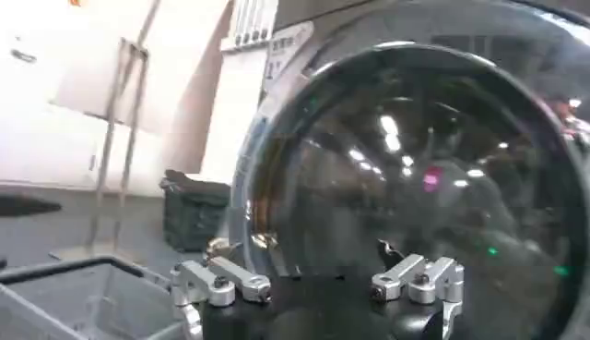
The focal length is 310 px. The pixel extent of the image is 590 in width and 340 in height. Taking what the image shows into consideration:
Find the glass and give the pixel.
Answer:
(415, 157)

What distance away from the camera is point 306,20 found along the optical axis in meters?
0.553
